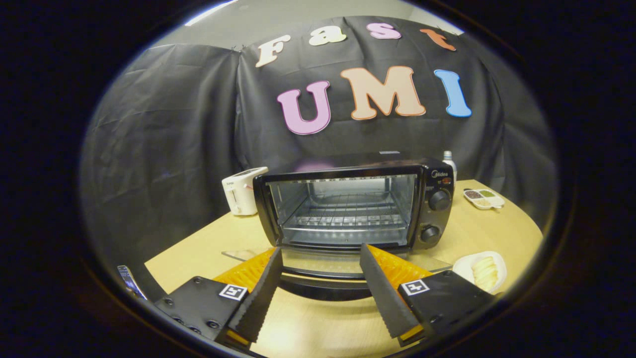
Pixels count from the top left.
Tell me which of point (430, 223) and the white toaster at (242, 192) sits nearer to the lens.
Point (430, 223)
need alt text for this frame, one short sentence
Fisheye view of a two-fingered gripper facing a countertop appliance on a table, with colorful letters on a black curtain behind.
Of point (264, 130) and point (236, 213), which one is farther from the camera?
Point (264, 130)
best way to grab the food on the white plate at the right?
Gently, with a light grip
depth from camera for point (276, 166)
34.1 inches
Distance of the black toaster oven at (432, 199) from the lens?
8.2 inches
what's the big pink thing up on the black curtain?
A letter U
